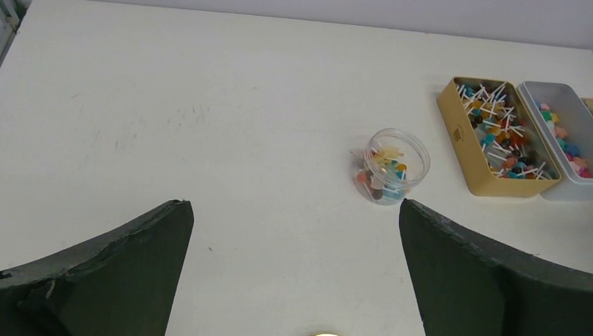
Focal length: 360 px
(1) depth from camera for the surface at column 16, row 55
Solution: 51.3 centimeters from the camera.
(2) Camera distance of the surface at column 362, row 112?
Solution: It's 56.8 centimeters away.
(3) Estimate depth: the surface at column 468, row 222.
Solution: The depth is 49.3 centimeters.
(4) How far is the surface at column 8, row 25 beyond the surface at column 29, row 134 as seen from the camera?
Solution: The surface at column 8, row 25 is 13.0 centimeters farther back.
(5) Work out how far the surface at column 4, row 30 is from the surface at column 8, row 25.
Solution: I get 1.1 centimeters.
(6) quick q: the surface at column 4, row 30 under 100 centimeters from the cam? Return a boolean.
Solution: true
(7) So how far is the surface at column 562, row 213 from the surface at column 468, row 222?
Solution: ~16.3 centimeters
